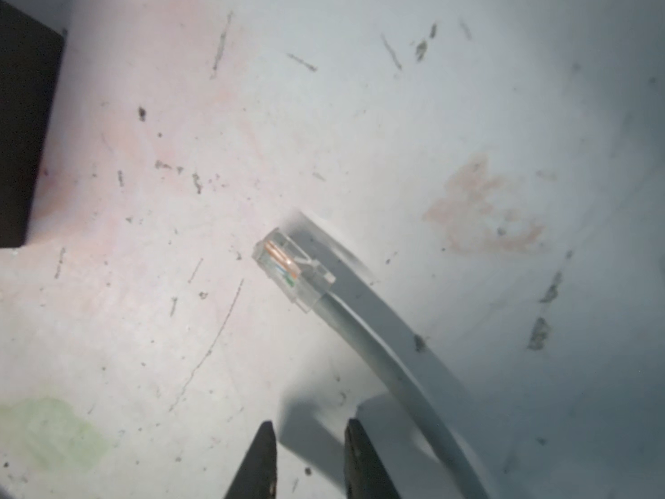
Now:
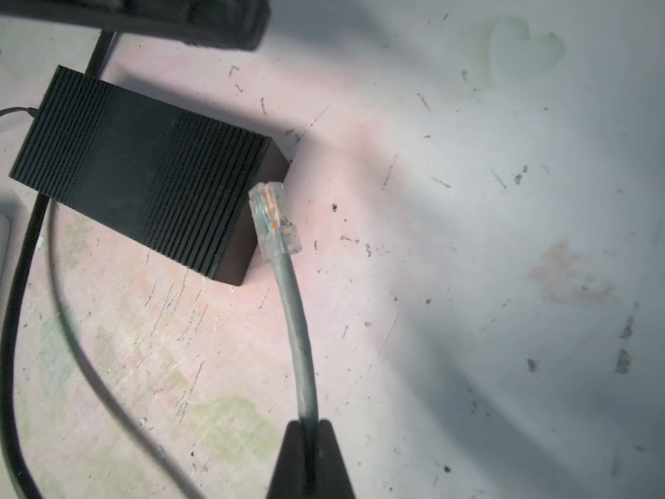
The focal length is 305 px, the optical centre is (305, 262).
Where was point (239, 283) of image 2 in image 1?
[21, 242]
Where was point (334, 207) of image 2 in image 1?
[141, 113]
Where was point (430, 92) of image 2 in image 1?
out of view
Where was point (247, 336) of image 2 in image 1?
[45, 317]
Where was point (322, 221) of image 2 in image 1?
[127, 138]
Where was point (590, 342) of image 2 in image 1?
[500, 309]
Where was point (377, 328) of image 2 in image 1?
[216, 299]
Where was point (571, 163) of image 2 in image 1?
[508, 17]
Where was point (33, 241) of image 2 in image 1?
out of view
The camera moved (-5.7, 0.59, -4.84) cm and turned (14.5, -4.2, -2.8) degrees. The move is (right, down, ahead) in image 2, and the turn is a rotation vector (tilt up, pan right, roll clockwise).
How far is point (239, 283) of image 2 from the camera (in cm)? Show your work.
Same point in image 1: (21, 242)
Lens distortion: small
With the camera's turn undone = (21, 242) rotated by (-14.5, 4.2, 2.8) degrees = (57, 306)
Parallax in x = 57 - 239 = -182 px
Pixels from centre = 57 - 305 = -248 px
Depth = (focal length * move right - pixels from centre * move ahead) / parallax = (305 * (-5.7) - (-248) * (-4.84)) / (-182) = (-1738.5 - 1200.32) / (-182) = -2938.82 / (-182) = 16.1 cm
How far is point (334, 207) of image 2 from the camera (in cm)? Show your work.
Same point in image 1: (141, 113)
Lens distortion: small, but non-square pixels can throw off triangulation
Depth ~ 15.5 cm
